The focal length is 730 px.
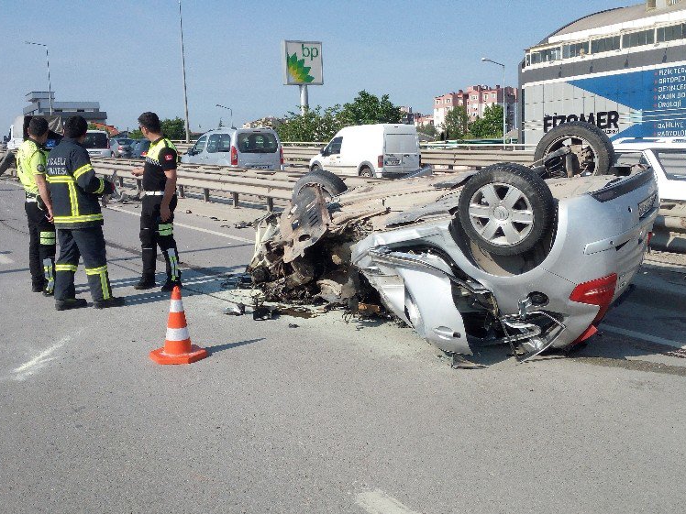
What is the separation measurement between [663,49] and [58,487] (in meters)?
32.7

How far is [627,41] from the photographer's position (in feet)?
108

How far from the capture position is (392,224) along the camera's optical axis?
561cm

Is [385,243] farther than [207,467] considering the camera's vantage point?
Yes

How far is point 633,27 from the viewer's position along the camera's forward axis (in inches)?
1319

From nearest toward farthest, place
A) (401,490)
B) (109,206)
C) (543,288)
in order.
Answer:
(401,490) < (543,288) < (109,206)

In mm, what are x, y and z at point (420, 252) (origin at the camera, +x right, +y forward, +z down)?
(560, 5293, -33)

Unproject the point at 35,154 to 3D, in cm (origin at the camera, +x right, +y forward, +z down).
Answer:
(-317, 748, -106)

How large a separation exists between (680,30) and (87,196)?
97.7 ft

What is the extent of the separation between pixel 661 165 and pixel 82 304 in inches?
308

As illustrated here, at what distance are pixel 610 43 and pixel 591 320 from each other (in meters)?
32.2

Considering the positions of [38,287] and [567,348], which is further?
[38,287]

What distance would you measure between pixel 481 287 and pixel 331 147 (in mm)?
16457

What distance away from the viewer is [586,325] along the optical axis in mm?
4961

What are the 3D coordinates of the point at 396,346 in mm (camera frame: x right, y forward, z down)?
(415, 5666, 697)

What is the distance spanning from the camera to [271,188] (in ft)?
44.1

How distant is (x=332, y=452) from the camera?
388 cm

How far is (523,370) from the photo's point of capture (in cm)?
506

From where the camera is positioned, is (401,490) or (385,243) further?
(385,243)

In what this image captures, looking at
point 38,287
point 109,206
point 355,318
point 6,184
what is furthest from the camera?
point 6,184

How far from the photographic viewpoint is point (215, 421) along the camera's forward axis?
432 cm

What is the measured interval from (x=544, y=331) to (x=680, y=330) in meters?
1.57

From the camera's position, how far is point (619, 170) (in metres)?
5.98
